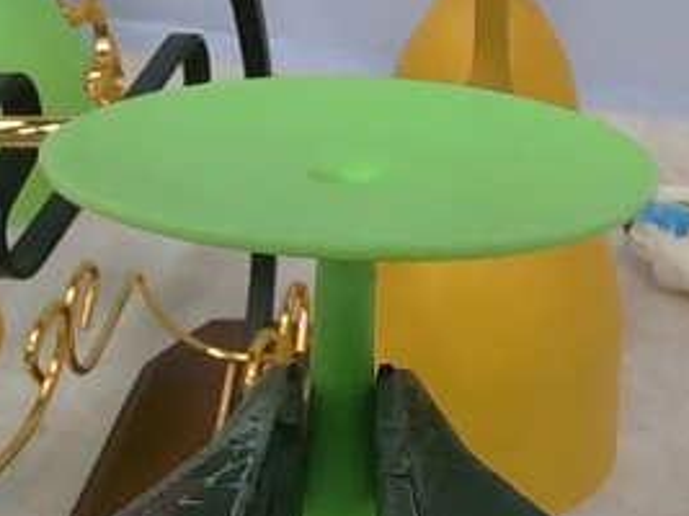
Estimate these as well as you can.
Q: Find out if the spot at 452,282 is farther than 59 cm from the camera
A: Nope.
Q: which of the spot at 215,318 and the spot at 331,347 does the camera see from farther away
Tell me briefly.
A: Looks like the spot at 215,318.
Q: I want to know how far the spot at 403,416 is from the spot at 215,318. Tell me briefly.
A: Estimated: 42.1 cm.
